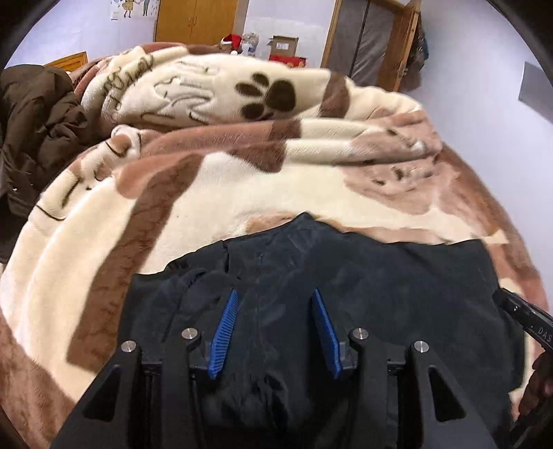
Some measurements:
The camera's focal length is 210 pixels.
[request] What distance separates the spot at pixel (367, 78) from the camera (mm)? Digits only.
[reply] 2025
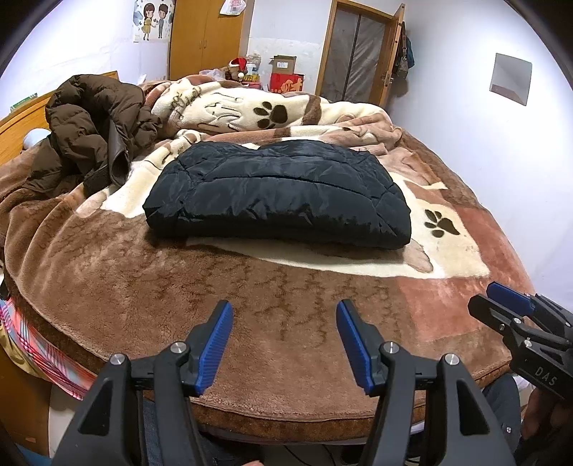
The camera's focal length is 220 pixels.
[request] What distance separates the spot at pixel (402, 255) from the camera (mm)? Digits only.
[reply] 414
